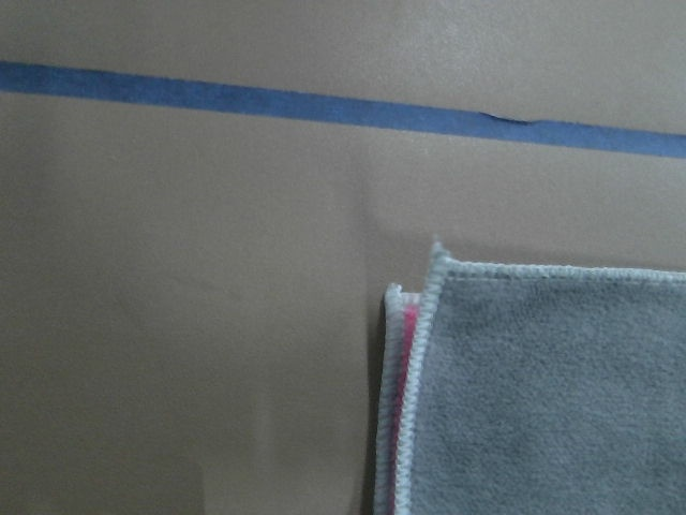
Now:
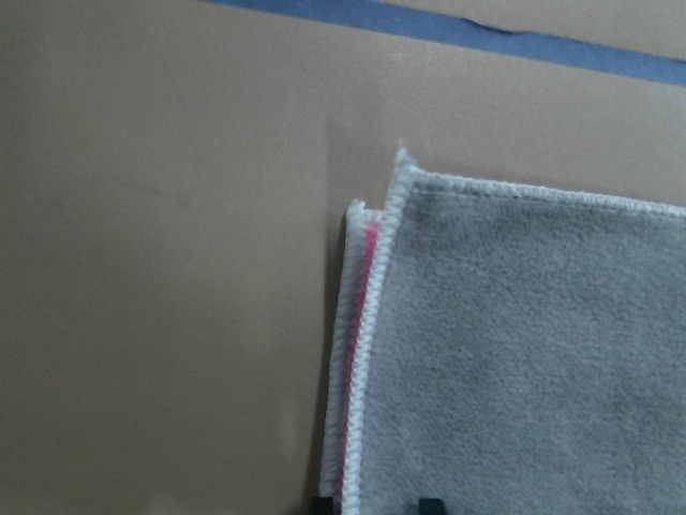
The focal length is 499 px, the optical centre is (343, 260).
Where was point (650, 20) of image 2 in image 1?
[654, 102]
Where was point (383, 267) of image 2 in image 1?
[422, 349]
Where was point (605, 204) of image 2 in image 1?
[628, 276]
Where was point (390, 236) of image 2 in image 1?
[428, 320]
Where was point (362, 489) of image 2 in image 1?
out of view
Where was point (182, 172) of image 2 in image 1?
[234, 267]
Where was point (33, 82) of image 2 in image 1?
[102, 194]
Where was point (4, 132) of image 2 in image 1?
[77, 240]
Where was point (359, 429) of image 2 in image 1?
[407, 507]
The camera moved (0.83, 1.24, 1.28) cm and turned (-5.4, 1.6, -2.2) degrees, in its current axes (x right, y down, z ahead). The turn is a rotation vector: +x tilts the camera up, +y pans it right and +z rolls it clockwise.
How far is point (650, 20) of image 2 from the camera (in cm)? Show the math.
Same point in image 1: (654, 102)
Lens distortion: small
Without the rotation = (654, 102) rotated by (5.4, -1.6, 2.2) degrees = (652, 64)
Disparity in y = 64 - 20 = 44 px
Pixels from centre = 64 - 260 = -196 px
Depth = (focal length × move down - pixels from centre × move ahead) / disparity = (499 × 1.24 - (-196) × 1.28) / 44 = (618.76 - (-250.88)) / 44 = 869.64 / 44 = 19.8 cm
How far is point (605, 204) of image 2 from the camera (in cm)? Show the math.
Same point in image 1: (628, 276)
Lens distortion: small
Without the rotation = (628, 276) rotated by (5.4, -1.6, 2.2) degrees = (610, 240)
Disparity in y = 240 - 204 = 36 px
Pixels from centre = 240 - 260 = -20 px
Depth = (focal length × move down - pixels from centre × move ahead) / disparity = (499 × 1.24 - (-20) × 1.28) / 36 = (618.76 - (-25.6)) / 36 = 644.36 / 36 = 17.9 cm
